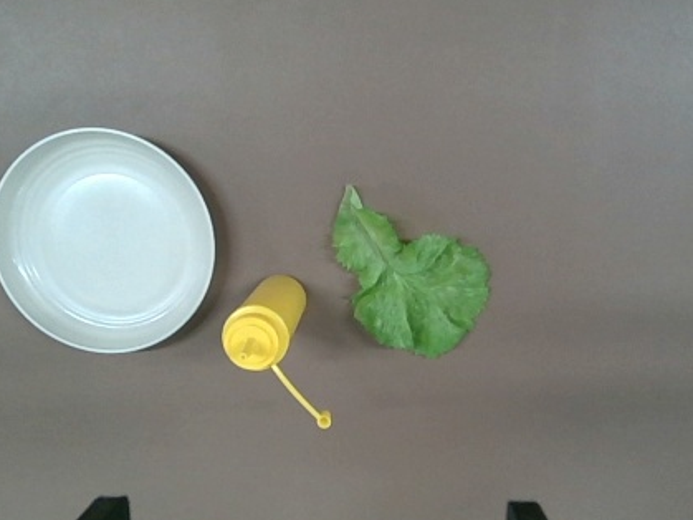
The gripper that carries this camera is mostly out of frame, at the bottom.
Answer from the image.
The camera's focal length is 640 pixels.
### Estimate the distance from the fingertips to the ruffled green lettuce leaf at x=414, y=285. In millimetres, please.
That's about 416 millimetres.

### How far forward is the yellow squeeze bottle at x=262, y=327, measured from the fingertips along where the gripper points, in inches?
Around 11.0 inches to go.

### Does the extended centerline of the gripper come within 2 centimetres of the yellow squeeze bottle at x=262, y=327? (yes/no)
no

